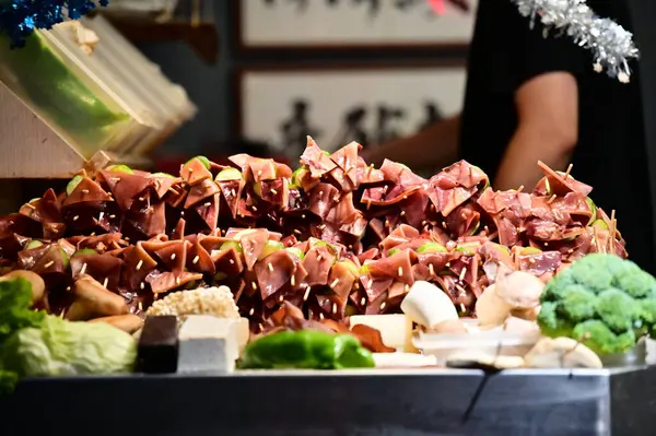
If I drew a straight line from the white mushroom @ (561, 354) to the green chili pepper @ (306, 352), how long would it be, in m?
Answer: I'd say 0.202 m.
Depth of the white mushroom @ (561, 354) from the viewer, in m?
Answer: Depth: 1.255 m.
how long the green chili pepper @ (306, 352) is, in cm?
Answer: Somewhere around 10.2 cm.
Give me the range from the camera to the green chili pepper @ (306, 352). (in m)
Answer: It's 1.279 m away.
